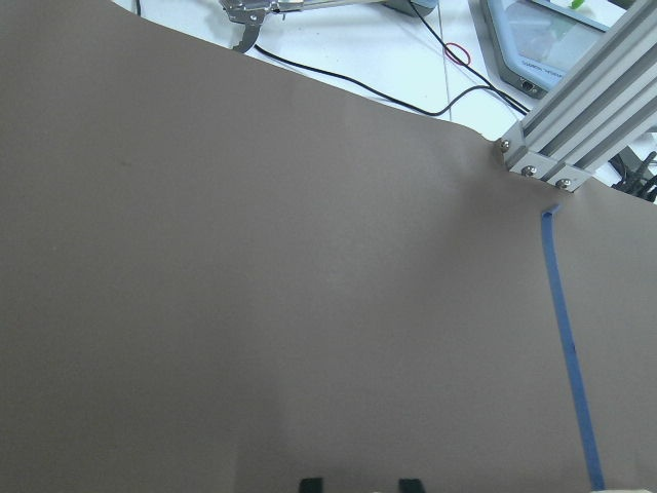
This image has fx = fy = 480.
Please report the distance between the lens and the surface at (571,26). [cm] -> I'd estimate 76.1 cm.
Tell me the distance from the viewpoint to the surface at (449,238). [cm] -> 30.7 cm or so.
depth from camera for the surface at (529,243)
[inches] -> Depth: 13.1 in.
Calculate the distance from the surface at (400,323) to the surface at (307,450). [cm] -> 8.6 cm or so.
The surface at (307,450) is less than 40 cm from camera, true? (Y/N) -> Y
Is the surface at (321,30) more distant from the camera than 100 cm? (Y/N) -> N
